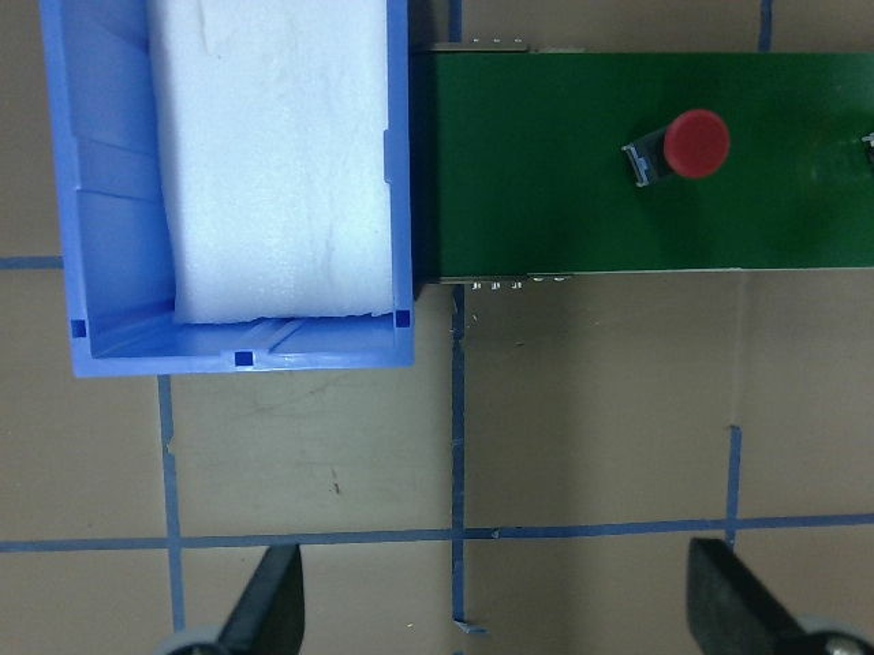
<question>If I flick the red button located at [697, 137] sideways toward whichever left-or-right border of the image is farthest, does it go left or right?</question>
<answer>left</answer>
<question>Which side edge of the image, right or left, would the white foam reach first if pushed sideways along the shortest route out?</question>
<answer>left</answer>
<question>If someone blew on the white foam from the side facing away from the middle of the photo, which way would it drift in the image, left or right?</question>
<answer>right</answer>
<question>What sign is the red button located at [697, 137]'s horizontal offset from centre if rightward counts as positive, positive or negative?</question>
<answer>positive</answer>
